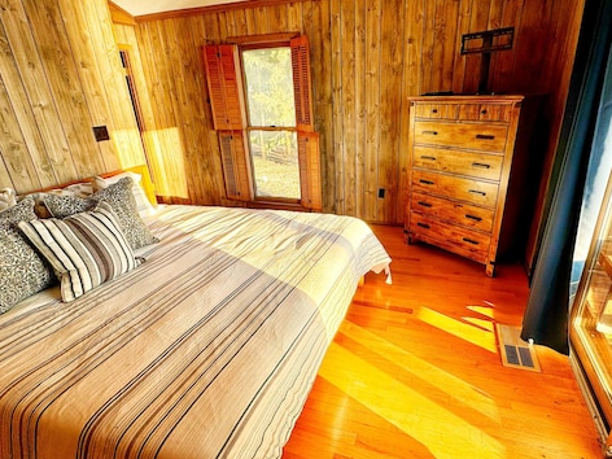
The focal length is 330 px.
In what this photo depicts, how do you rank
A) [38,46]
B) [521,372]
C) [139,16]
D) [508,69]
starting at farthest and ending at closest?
[139,16] > [508,69] > [38,46] > [521,372]

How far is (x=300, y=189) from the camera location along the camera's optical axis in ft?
13.0

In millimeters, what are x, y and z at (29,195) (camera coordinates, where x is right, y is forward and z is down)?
(-1531, 2012, -197)

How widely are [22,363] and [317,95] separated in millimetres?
3211

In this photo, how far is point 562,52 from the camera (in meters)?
2.24

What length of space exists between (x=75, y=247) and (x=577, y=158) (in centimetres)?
239

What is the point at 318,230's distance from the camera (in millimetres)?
2081

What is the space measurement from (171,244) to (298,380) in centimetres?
123

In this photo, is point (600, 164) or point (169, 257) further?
point (169, 257)

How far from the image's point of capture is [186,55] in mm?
3996

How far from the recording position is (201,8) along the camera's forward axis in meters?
3.70

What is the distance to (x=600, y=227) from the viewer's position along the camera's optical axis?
1538 mm

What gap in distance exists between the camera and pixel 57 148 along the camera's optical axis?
2.33 metres

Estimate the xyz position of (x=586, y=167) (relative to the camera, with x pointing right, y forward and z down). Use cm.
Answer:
(134, 142, -30)

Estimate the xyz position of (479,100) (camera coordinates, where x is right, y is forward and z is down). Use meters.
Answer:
(1.26, 2.23, -0.94)

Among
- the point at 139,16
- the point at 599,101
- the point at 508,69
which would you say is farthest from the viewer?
the point at 139,16

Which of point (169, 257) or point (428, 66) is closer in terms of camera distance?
point (169, 257)

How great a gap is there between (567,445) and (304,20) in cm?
385

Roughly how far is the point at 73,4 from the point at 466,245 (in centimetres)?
332

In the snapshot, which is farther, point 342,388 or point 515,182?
point 515,182

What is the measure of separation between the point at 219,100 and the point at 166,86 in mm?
868

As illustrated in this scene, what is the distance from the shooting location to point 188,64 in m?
4.02

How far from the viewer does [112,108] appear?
2.65 metres
